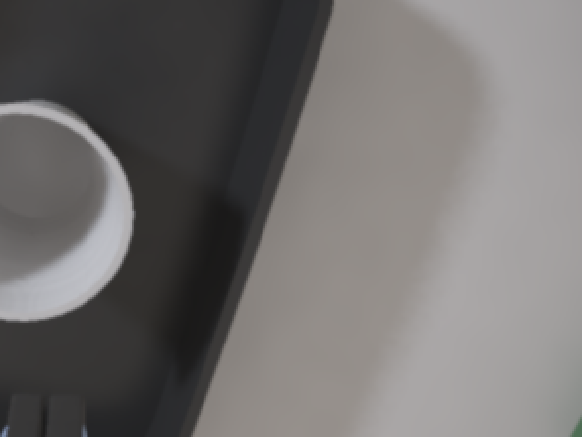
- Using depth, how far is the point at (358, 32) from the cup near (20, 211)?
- roughly 169 mm
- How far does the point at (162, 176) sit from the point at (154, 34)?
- roughly 62 mm
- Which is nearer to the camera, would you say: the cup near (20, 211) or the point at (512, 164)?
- the cup near (20, 211)
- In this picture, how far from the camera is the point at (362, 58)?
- roughly 330 mm
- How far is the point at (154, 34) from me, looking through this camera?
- roughly 302 mm
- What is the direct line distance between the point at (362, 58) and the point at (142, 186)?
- roughly 114 mm
